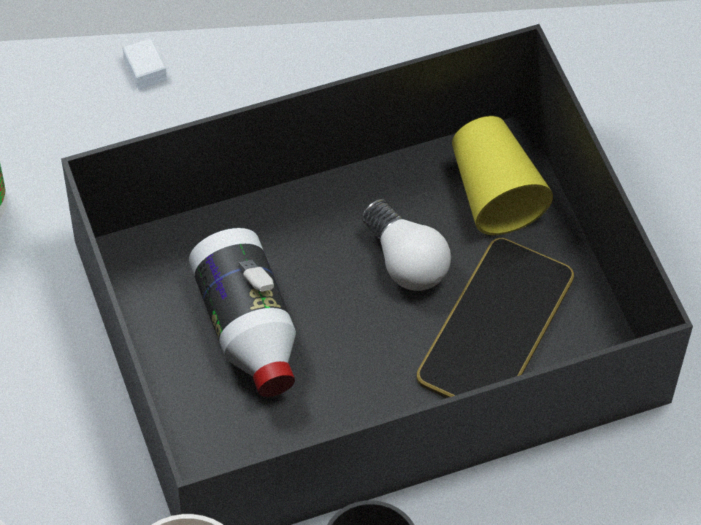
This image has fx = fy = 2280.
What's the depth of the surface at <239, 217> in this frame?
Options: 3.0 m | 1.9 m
1.9 m
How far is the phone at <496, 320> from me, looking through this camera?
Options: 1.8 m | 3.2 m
1.8 m
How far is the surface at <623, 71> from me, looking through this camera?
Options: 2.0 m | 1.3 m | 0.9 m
2.0 m
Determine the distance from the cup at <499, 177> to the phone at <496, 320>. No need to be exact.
0.1 m
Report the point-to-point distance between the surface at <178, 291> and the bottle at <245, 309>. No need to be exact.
0.1 m
